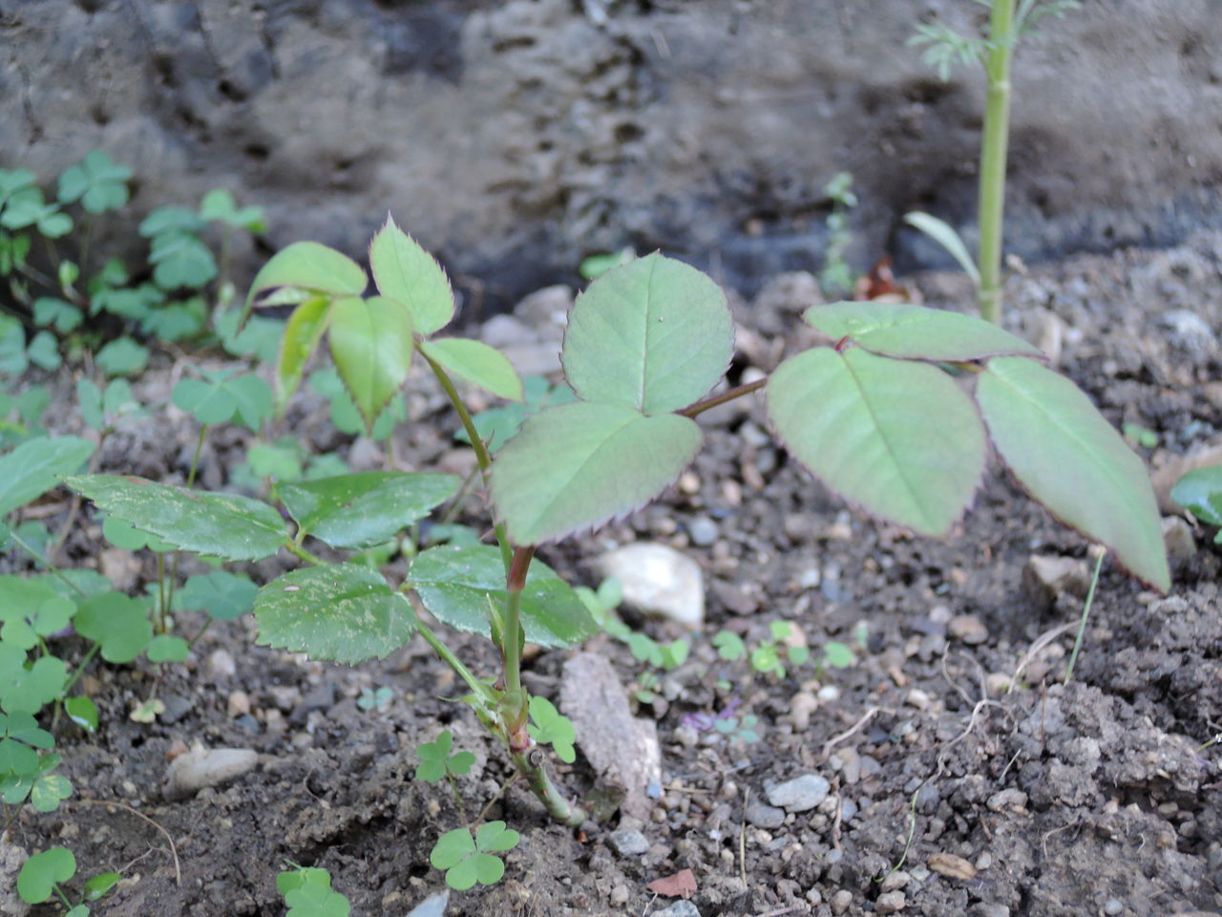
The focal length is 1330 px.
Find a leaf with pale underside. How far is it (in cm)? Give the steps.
Pixel: (1074, 462)
Edge pixels: (989, 362), (1169, 587)
Span in the image = sqrt((1169 - 989)**2 + (587 - 362)**2) = 288 px
Real span ~ 5.6 cm
Distance = focal length * real span / span in the image = 1330 * 5.6 / 288 = 25.9 cm
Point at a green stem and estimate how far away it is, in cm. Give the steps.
Pixel: (474, 444)
Edge pixels: (418, 344), (509, 571)
Span in the image = sqrt((509 - 418)**2 + (571 - 344)**2) = 245 px
Real span ~ 5.5 cm
Distance = focal length * real span / span in the image = 1330 * 5.5 / 245 = 29.9 cm
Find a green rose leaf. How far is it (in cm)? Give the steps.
Pixel: (916, 331)
Edge pixels: (803, 314), (1040, 353)
Span in the image = sqrt((1040 - 803)**2 + (353 - 314)**2) = 240 px
Real span ~ 5.0 cm
Distance = focal length * real span / span in the image = 1330 * 5.0 / 240 = 27.7 cm
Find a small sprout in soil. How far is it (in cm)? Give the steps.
Pixel: (474, 855)
Edge pixels: (437, 868), (519, 837)
Span in the image = sqrt((519 - 437)**2 + (868 - 837)**2) = 88 px
Real span ~ 2.1 cm
Distance = focal length * real span / span in the image = 1330 * 2.1 / 88 = 31.7 cm
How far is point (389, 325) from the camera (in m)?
0.259
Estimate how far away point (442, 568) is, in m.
0.330
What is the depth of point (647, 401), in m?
0.282
